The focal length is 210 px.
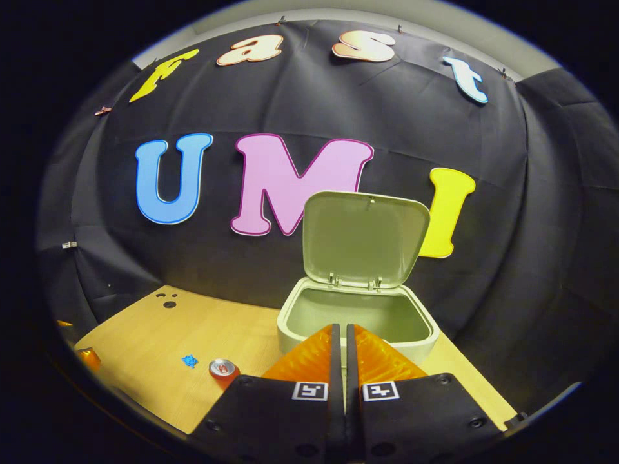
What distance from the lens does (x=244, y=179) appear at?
0.498m

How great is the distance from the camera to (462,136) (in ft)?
1.304

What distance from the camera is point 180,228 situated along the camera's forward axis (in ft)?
1.872

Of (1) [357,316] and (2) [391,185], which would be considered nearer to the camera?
(1) [357,316]

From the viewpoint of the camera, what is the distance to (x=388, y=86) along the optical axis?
0.390m

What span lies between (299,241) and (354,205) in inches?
11.43

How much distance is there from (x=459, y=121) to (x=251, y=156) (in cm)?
57.7

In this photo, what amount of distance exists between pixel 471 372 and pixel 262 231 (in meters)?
0.714

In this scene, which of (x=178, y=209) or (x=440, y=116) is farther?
(x=178, y=209)

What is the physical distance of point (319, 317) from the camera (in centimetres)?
36.8

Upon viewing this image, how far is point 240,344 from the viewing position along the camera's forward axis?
486mm

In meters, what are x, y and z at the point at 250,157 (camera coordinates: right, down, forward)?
(-0.153, -0.210, 0.477)

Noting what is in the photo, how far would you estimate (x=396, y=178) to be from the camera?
0.460 meters

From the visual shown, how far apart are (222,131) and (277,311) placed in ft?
2.191

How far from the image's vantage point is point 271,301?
669 millimetres

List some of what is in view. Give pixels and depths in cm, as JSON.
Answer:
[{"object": "open bin", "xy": [357, 316], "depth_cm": 35.9}, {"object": "paper", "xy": [189, 361], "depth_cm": 36.5}, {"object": "can", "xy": [223, 370], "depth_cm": 27.3}]

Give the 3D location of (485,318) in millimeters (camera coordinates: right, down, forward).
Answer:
(648, 373, 500)
